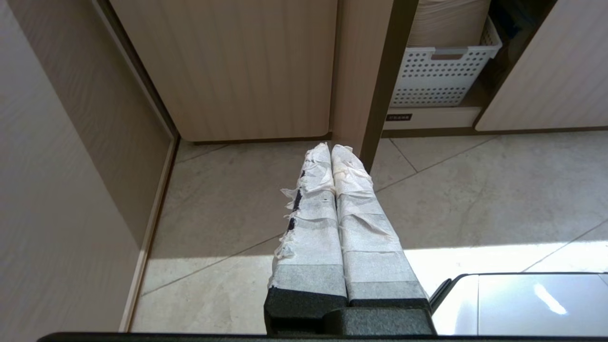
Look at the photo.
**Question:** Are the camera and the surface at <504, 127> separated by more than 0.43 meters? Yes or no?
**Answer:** Yes

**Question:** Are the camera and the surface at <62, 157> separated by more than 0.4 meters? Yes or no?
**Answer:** Yes

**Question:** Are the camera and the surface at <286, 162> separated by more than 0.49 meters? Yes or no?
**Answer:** Yes

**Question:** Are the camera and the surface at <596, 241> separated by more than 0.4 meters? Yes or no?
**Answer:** Yes

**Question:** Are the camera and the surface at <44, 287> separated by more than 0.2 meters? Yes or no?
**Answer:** Yes

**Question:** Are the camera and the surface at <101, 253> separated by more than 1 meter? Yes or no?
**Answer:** No

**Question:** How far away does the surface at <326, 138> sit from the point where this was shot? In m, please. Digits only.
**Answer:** 0.938

